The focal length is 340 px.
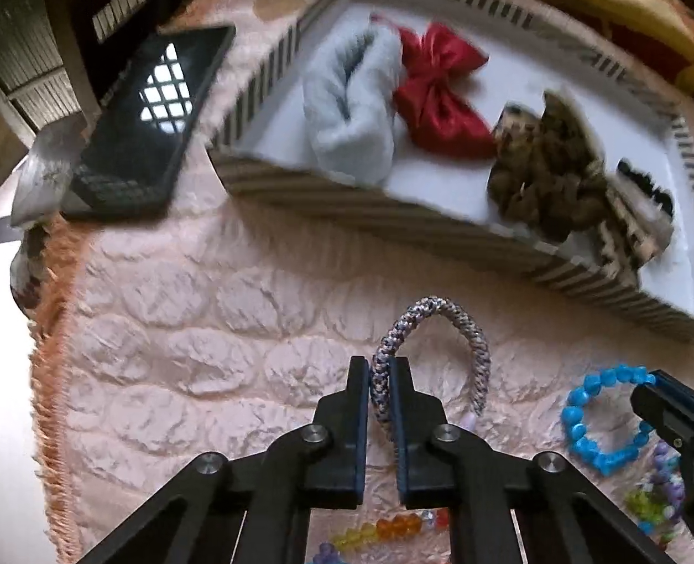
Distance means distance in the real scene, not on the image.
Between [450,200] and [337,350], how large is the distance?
8.9cm

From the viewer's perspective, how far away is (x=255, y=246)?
14.4cm

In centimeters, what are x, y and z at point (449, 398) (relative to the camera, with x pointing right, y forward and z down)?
(4.3, 13.2, 4.9)

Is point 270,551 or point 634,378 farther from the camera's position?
point 634,378

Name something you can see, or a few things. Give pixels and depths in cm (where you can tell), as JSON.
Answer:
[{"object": "striped tray", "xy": [407, 216], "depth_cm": 12.5}, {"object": "red bow", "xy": [438, 94], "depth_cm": 15.8}, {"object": "black phone", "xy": [151, 119], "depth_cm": 15.4}, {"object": "pale blue scrunchie", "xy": [350, 108], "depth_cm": 12.1}, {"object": "woven purple-grey bracelet", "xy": [471, 338]}]

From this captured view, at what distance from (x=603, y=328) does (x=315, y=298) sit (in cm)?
15.3

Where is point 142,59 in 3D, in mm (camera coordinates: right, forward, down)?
(-147, 168, -154)

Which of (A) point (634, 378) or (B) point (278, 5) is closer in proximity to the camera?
(A) point (634, 378)

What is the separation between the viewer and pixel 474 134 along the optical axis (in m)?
0.16

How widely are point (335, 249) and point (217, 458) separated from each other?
0.326ft

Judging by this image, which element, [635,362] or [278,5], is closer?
[635,362]

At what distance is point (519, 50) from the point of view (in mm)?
202

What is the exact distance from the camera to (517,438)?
0.13 metres

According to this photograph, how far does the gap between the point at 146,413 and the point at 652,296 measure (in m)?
0.23

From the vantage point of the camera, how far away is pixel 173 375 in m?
0.13

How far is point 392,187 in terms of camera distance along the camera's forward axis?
155 mm

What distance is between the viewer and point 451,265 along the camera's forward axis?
149 mm

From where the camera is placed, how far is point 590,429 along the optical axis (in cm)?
13.0
